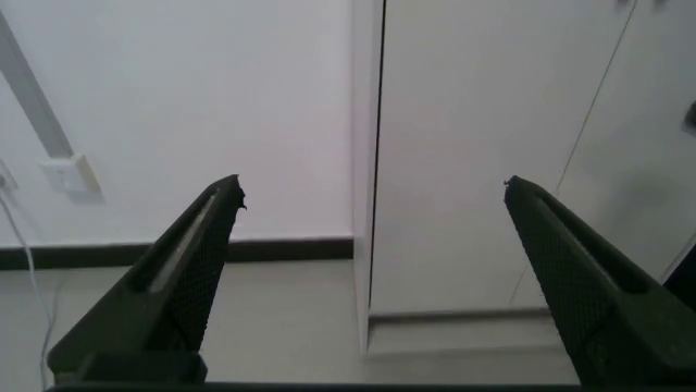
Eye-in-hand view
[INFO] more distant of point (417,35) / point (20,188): point (20,188)
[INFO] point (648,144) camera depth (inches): 15.2
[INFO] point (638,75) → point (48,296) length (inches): 39.6
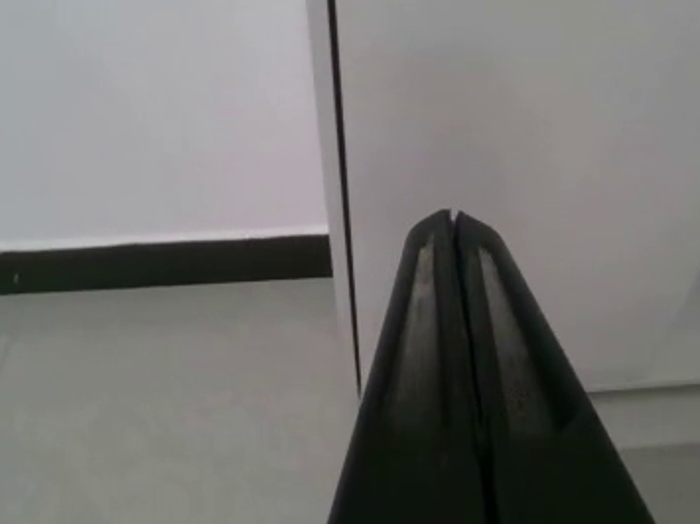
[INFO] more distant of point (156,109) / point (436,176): point (156,109)
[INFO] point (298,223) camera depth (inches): 25.0
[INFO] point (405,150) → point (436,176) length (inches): 0.9
